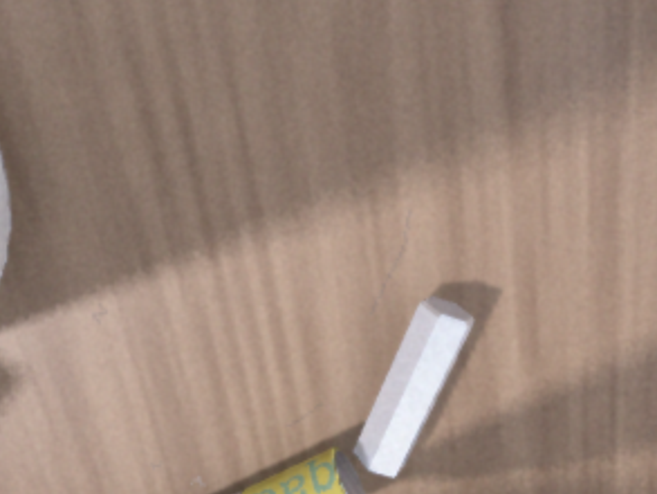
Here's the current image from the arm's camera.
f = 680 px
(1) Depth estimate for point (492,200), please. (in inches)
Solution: around 4in
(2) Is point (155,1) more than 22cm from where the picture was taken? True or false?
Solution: false
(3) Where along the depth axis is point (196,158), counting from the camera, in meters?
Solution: around 0.10m
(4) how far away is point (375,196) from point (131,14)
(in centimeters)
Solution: around 4cm
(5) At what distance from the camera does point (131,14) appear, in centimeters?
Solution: around 9cm
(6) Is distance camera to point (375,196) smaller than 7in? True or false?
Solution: true
